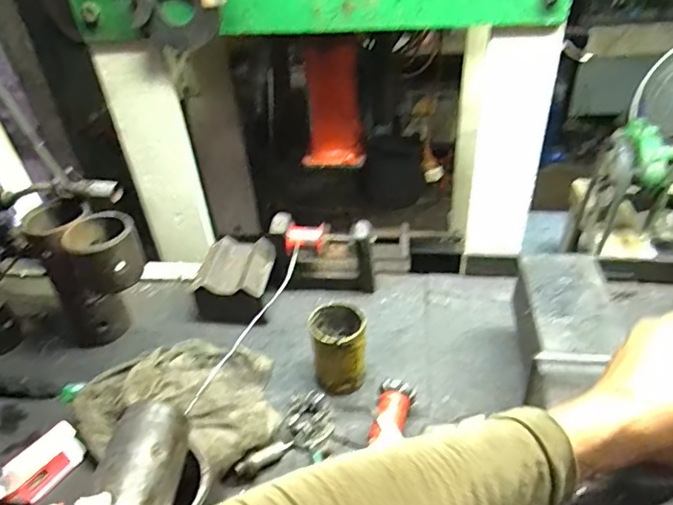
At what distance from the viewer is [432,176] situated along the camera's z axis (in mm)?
1331

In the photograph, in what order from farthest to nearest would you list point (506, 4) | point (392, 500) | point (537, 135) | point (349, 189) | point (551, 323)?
point (349, 189) > point (537, 135) > point (506, 4) > point (551, 323) > point (392, 500)

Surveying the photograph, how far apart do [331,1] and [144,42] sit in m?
0.316

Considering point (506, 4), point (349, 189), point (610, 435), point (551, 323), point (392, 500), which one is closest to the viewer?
point (392, 500)

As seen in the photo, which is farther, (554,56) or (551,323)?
(554,56)

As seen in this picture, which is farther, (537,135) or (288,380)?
(537,135)

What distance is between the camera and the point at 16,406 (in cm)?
77.0

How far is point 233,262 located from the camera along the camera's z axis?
85.3 centimetres

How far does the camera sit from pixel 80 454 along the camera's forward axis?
2.210ft

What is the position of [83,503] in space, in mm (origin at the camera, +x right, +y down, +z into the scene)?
(-202, 200, 404)

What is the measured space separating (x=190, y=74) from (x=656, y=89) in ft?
4.240

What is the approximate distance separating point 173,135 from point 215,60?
30.8 cm

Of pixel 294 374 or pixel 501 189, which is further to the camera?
pixel 501 189

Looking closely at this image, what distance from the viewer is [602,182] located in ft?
3.322

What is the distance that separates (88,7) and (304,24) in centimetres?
34.4

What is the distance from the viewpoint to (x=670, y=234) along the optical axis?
4.927 ft

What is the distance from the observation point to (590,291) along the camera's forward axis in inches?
25.70

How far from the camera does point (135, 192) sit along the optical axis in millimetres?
1033

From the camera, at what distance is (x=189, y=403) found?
669 mm

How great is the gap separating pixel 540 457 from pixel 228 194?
1.231m

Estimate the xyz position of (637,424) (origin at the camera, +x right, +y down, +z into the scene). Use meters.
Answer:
(0.163, 0.093, 0.273)

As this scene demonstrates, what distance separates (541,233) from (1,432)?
154.8 cm

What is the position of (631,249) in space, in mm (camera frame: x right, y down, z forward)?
(631, -7, 1083)
